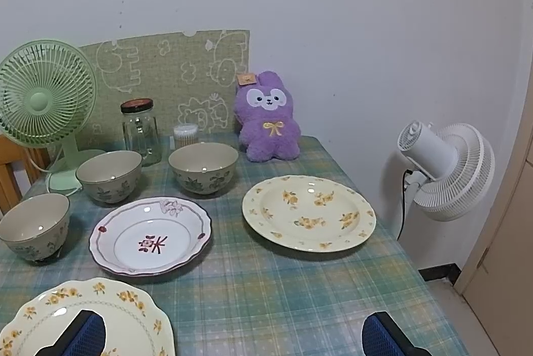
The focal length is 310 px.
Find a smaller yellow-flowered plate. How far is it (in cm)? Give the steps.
Location: (300, 212)
Endpoints: (242, 204), (375, 223)
Size in the image = √((375 - 242)² + (223 - 204)²) = 134 px
Real size ≈ 20.4 cm
Depth = focal length × real size / size in the image = 310 × 20.4 / 134 = 47.2 cm
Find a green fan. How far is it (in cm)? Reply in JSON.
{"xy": [44, 86], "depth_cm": 43.3}
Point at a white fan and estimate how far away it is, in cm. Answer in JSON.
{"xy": [453, 159], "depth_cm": 64.8}
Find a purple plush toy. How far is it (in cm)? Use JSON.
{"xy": [264, 106], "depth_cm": 63.9}
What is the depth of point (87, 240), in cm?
46.0
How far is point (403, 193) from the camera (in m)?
0.75
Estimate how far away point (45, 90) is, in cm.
43.6
